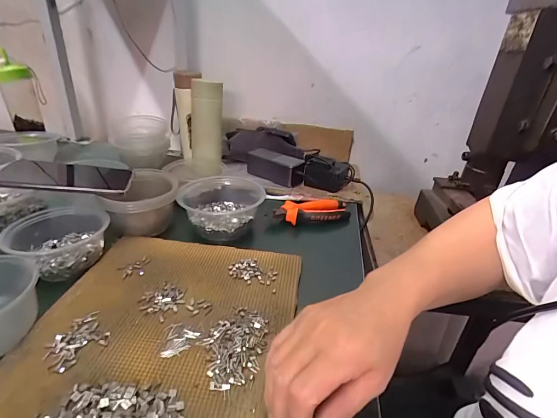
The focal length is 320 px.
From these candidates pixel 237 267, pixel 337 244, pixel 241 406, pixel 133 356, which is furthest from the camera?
pixel 337 244

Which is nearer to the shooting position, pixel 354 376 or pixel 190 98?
pixel 354 376

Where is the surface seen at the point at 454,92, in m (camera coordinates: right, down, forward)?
(0.395, -0.262, 0.707)

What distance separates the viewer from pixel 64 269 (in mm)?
382

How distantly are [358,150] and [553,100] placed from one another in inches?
17.14

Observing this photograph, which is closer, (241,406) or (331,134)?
(241,406)

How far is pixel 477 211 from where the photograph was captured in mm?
349

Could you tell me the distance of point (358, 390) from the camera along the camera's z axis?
0.739 feet

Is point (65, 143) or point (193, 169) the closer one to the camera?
point (193, 169)

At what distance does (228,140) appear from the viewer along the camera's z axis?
81.1 cm

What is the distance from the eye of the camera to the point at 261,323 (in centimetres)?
33.9

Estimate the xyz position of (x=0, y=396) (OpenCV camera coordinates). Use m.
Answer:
(-0.233, 0.157, 0.264)

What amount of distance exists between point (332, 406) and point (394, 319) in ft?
0.257

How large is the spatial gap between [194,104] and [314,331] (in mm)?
546

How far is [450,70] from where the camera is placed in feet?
2.206

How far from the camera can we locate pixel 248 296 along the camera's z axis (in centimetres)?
37.5

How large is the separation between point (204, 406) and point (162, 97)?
78.5 cm

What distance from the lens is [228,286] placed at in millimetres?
393

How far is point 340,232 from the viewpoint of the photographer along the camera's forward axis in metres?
0.573

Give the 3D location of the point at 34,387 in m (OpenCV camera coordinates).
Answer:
(-0.210, 0.153, 0.271)

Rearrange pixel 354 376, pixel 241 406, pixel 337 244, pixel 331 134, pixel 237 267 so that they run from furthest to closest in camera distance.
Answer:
pixel 331 134
pixel 337 244
pixel 237 267
pixel 241 406
pixel 354 376

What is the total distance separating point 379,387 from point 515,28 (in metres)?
0.467

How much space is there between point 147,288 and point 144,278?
0.067 ft
